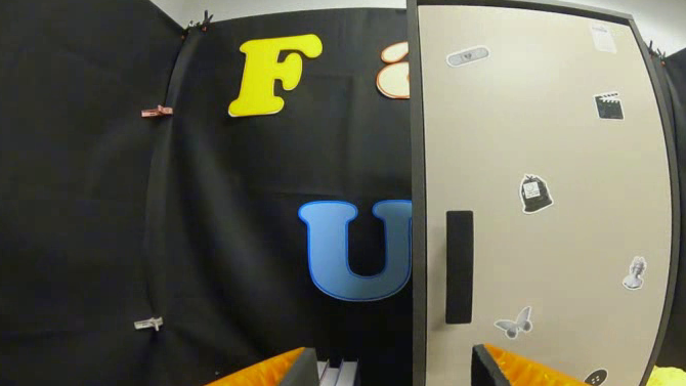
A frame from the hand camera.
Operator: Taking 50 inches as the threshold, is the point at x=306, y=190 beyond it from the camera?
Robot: No.
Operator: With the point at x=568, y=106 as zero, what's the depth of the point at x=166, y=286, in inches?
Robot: Just about 21.9 inches.
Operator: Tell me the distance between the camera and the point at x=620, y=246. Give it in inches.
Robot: Around 11.6 inches.
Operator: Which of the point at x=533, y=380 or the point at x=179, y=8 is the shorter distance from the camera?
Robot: That's the point at x=533, y=380.
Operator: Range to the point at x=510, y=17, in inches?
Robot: The camera is 14.1 inches from the point at x=510, y=17.
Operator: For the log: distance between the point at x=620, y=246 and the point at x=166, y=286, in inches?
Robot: approx 43.5 inches
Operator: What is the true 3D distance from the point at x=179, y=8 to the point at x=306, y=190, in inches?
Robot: About 41.5 inches apart.
